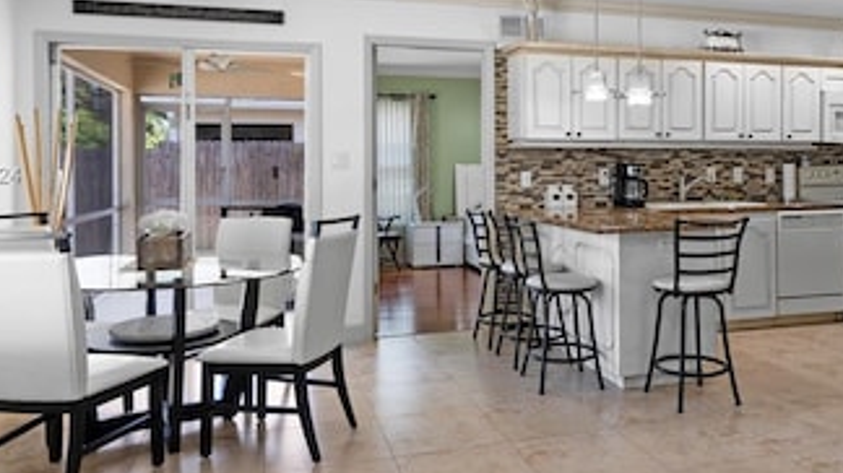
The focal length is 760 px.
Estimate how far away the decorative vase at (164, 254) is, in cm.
330.7
